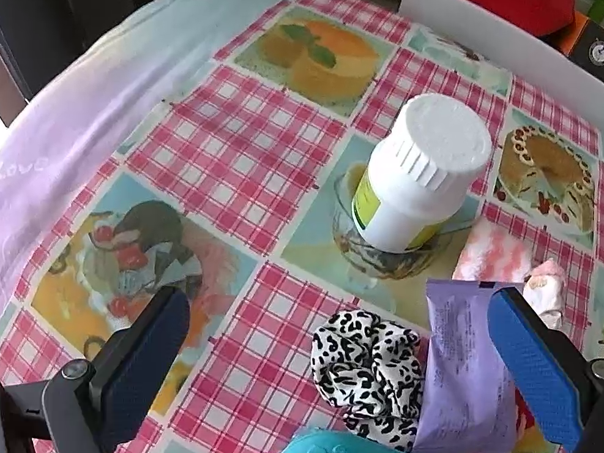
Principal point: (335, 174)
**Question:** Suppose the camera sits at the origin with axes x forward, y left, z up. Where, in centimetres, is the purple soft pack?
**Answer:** (16.9, -6.6, -9.5)

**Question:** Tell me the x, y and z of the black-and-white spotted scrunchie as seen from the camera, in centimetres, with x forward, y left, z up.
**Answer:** (17.0, -1.6, -9.5)

